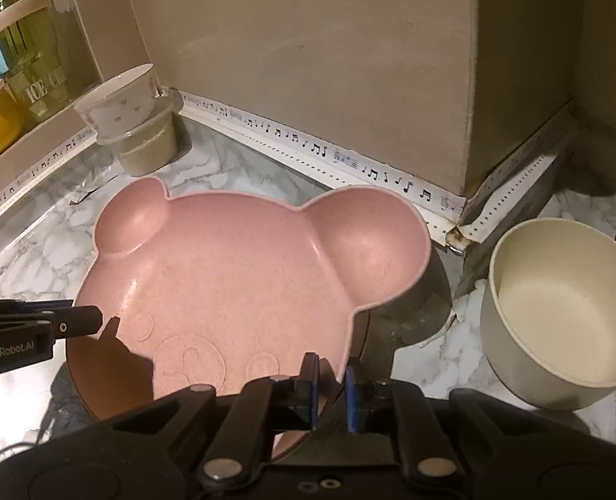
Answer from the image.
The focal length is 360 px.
Judging from the image, how far is pixel (x=154, y=43) from the cream bowl at (x=569, y=308)? [inches]
Answer:
Somewhere around 21.8 inches.
Tell me the depth offset from pixel (x=523, y=302) to pixel (x=271, y=143). [inches]
Answer:
Approximately 3.5 inches.
Find a pink bear-shaped plate and give the pixel.
Answer:
(x=241, y=279)
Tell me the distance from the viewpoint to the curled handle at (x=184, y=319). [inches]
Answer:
I'd need a view that shows the curled handle, and this one doesn't.
Give an estimate of the distance between pixel (x=181, y=348) and pixel (x=74, y=283). [inches]
Answer:
They're about 8.3 inches apart.
